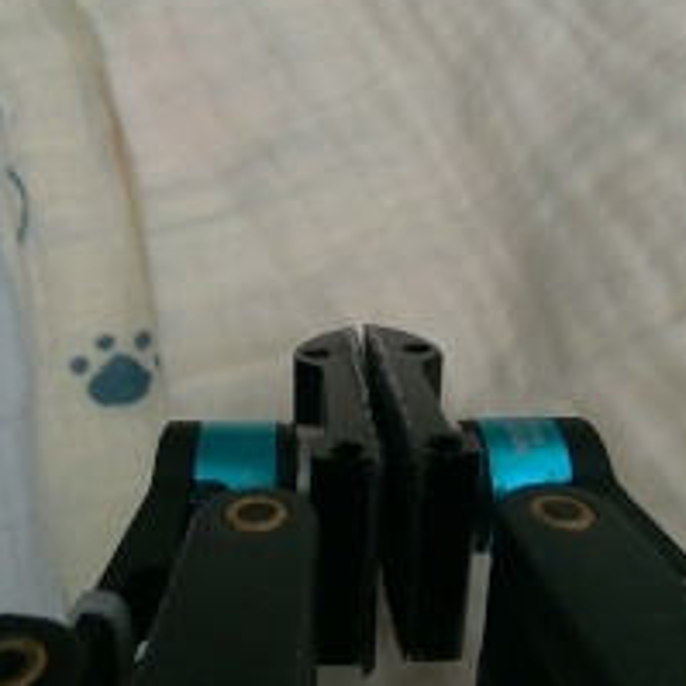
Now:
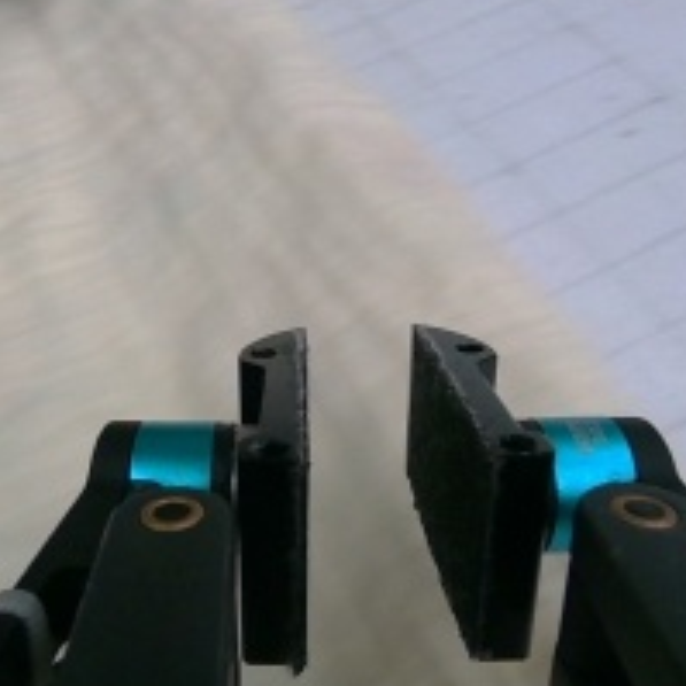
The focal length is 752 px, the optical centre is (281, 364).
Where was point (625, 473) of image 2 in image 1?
on the gripper
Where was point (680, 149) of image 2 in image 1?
out of view
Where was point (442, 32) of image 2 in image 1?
out of view
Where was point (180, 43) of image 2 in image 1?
out of view
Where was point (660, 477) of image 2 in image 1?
on the gripper
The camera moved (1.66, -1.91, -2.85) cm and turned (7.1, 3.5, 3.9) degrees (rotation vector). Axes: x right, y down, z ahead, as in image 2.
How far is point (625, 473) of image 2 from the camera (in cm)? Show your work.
Same point in image 1: it moves with the camera, so can't triangulate
Depth ≈ 7.8 cm
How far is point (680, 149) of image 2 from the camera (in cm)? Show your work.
Same point in image 1: out of view, so can't triangulate
Depth ≈ 18.8 cm
